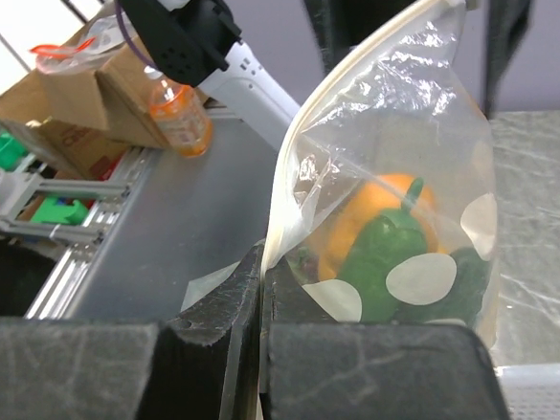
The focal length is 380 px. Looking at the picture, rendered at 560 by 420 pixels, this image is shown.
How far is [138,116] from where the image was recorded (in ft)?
2.52

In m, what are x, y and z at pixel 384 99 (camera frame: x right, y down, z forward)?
(0.044, -0.046, 0.157)

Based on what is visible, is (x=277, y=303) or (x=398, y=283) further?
(x=398, y=283)

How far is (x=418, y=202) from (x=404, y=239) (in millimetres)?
20

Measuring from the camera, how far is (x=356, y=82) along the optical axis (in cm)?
14.9

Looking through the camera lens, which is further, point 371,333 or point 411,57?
point 411,57

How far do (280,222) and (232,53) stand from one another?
1.138 feet

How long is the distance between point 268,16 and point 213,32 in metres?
0.34

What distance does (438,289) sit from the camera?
18.4cm

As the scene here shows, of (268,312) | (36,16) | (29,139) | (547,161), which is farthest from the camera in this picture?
(36,16)

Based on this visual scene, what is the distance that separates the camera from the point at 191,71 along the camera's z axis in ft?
1.35

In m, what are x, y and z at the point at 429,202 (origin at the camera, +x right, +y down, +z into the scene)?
(0.071, -0.004, 0.178)

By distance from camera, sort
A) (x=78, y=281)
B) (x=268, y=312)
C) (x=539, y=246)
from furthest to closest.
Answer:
(x=78, y=281) → (x=539, y=246) → (x=268, y=312)

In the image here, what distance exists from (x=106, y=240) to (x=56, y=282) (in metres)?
0.12

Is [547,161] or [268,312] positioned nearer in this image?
[268,312]

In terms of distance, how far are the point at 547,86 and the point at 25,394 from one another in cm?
83.2

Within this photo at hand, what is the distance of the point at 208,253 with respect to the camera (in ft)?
2.21

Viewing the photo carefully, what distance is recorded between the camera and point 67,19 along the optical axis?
2282 mm

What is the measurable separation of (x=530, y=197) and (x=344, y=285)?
0.55 metres

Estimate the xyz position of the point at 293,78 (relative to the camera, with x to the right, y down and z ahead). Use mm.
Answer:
(28, -278, 795)

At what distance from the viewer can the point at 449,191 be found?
18.5 centimetres

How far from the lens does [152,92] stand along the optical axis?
0.73 metres

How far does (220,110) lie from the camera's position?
2.967 ft
